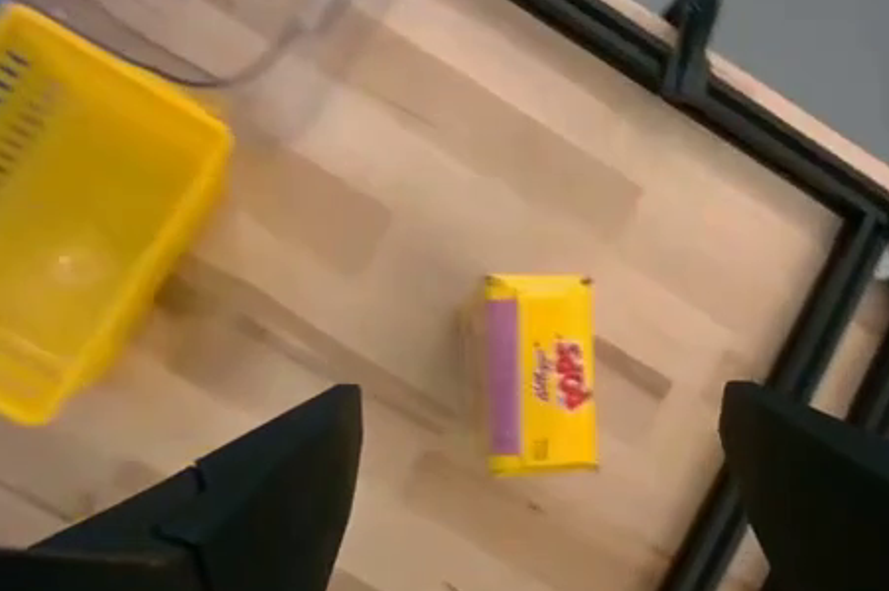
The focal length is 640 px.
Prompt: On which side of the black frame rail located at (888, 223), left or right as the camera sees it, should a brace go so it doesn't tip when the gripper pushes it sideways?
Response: right

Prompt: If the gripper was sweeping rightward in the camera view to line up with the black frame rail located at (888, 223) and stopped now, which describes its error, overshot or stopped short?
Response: stopped short

